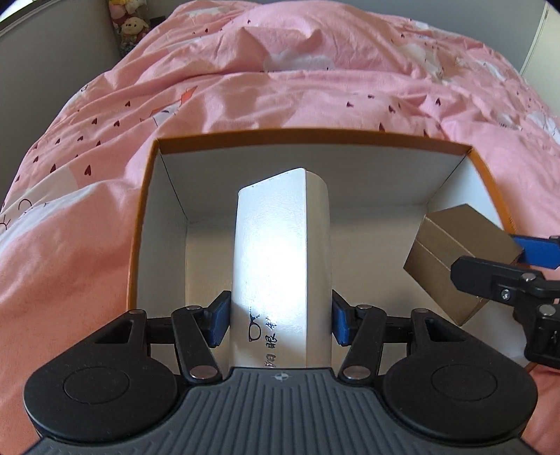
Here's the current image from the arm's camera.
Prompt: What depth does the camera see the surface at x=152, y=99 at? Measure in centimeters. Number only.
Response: 35.1

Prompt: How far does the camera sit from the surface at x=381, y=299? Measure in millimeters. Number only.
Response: 250

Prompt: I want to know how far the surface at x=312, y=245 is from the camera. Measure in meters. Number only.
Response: 0.111

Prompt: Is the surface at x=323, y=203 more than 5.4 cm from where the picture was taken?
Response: yes

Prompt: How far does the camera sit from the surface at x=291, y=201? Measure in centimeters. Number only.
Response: 11.9

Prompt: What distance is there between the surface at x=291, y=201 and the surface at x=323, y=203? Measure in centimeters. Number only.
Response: 1.6

